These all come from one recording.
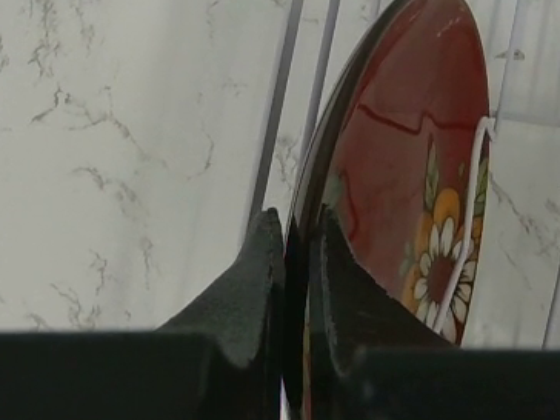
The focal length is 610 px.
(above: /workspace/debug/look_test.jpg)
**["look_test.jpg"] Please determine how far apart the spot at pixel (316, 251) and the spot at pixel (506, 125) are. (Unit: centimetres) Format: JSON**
{"result_cm": 17.9}

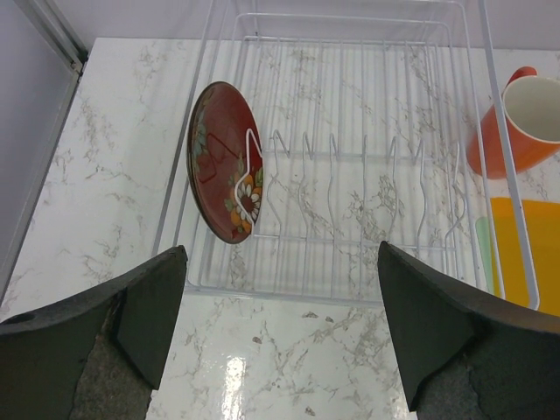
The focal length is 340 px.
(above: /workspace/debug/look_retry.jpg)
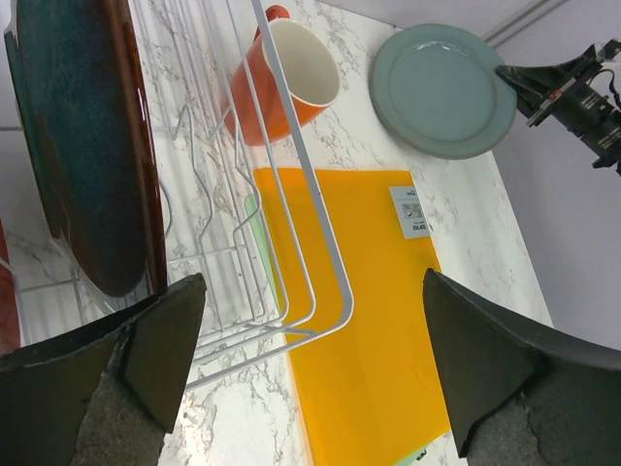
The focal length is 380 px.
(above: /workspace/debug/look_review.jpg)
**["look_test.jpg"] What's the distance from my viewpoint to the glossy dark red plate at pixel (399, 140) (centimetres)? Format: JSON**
{"result_cm": 18.7}

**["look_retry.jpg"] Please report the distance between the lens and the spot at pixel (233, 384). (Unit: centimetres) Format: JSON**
{"result_cm": 34.5}

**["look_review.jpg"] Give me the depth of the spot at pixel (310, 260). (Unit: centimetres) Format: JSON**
{"result_cm": 39.1}

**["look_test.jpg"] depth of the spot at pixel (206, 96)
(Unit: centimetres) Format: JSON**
{"result_cm": 30.0}

